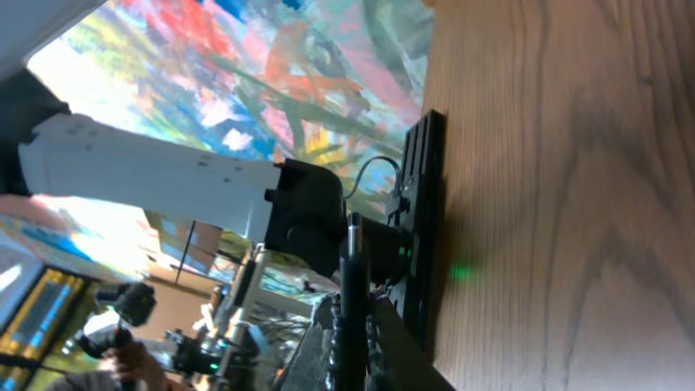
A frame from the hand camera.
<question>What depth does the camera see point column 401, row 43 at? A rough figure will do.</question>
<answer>81 cm</answer>
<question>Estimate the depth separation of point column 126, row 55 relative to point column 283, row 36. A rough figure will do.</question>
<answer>18 cm</answer>
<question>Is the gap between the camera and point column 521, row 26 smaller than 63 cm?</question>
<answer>yep</answer>
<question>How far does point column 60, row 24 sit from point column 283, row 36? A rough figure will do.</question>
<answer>68 cm</answer>
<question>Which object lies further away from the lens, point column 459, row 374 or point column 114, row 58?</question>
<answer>point column 114, row 58</answer>
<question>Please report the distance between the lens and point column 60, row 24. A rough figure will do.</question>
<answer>25 cm</answer>
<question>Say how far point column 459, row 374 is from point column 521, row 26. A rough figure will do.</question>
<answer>35 cm</answer>
